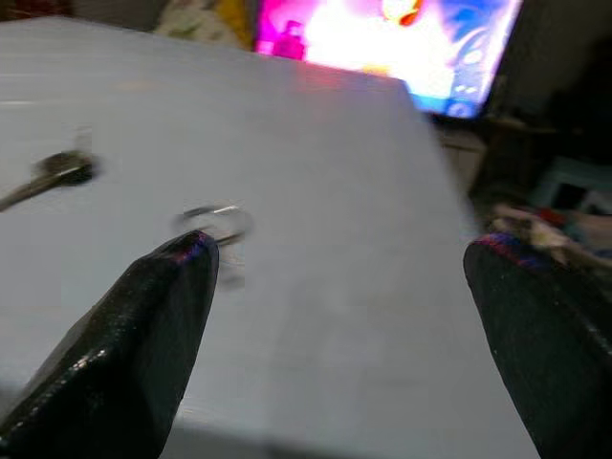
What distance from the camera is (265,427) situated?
0.148 m

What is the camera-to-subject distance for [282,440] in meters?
0.145

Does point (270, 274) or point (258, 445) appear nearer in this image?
point (258, 445)

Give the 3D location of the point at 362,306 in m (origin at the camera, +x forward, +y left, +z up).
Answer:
(0.209, -0.031, -0.043)

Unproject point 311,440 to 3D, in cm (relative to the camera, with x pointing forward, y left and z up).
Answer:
(14.7, -0.2, -8.2)

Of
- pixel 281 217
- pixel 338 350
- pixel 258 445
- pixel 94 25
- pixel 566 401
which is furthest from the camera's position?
pixel 94 25

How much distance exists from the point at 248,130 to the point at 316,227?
0.189 metres

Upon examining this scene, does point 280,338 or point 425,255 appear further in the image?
point 425,255

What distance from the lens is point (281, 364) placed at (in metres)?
0.172

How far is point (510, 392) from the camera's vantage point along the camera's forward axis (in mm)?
82

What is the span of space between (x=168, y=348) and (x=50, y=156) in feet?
1.000

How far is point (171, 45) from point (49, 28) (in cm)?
27.0

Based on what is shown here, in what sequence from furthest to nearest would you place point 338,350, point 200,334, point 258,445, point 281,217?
point 281,217 → point 338,350 → point 258,445 → point 200,334

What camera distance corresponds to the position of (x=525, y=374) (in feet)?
0.249

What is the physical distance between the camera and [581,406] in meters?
0.062

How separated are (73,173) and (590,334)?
0.310 metres

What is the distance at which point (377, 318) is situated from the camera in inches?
7.98

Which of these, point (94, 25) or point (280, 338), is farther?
point (94, 25)

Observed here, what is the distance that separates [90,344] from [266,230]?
0.199 meters

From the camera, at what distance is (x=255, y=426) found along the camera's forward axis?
14.7 cm

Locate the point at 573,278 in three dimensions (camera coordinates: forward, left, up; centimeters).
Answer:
(7.2, -5.0, -1.0)

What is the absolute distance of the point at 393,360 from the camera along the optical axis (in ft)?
0.591
